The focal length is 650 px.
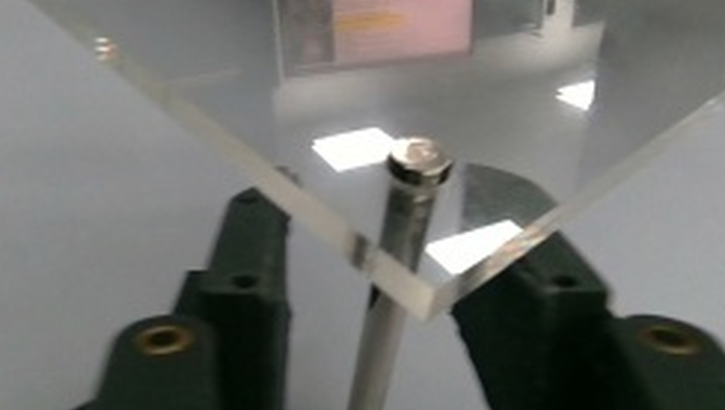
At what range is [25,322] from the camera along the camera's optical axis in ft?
0.386

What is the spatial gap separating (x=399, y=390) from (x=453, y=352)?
17 mm

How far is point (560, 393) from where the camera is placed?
0.077 meters

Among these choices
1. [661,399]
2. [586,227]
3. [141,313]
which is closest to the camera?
[661,399]

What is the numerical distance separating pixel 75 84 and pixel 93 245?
0.165ft

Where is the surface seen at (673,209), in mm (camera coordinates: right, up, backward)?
(93, -1, -202)

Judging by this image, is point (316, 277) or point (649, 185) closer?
point (316, 277)

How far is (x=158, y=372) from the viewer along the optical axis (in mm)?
61

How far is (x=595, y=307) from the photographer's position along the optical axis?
75 millimetres

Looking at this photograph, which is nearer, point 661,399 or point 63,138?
point 661,399

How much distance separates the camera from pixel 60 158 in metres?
0.144

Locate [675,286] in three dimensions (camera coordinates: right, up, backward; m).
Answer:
(0.084, -0.022, -0.181)

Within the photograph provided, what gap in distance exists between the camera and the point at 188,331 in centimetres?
6.7

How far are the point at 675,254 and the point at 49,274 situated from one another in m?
0.164

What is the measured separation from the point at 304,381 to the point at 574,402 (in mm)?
65

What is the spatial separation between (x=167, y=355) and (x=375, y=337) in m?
0.030

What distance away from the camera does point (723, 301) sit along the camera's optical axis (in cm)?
18.3

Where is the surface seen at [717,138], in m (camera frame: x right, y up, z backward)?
(0.124, 0.024, -0.237)

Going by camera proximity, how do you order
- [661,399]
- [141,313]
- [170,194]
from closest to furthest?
[661,399] < [141,313] < [170,194]

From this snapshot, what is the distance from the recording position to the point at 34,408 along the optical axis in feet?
0.357

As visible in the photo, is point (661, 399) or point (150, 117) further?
point (150, 117)

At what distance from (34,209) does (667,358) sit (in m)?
0.122

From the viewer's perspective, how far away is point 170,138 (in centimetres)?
15.8
